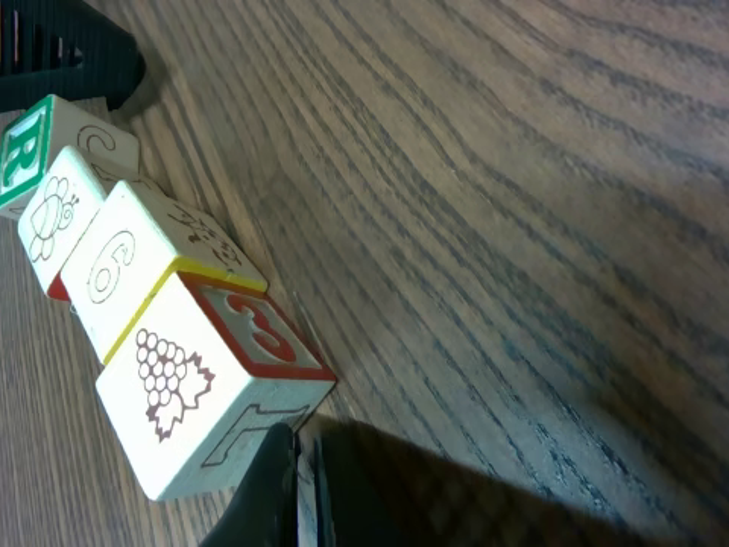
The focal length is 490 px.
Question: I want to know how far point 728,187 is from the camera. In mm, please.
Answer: 81 millimetres

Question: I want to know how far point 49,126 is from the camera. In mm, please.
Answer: 130 millimetres

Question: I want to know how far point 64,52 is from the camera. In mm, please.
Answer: 138 millimetres

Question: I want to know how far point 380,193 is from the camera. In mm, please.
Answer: 110 millimetres

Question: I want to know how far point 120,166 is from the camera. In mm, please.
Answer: 145 millimetres

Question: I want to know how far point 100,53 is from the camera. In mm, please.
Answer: 141 millimetres

